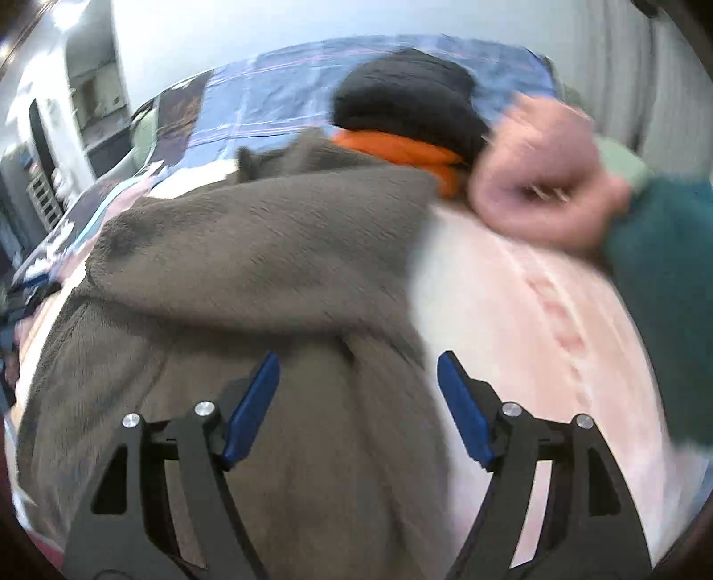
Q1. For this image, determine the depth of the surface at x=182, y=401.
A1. Roughly 0.171m.

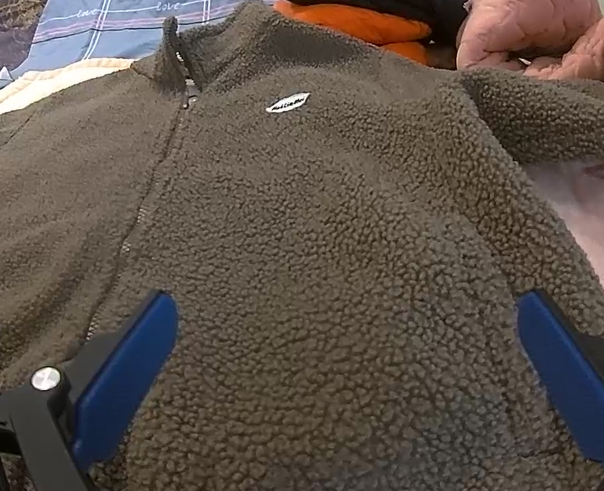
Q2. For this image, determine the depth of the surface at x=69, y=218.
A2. Roughly 0.276m.

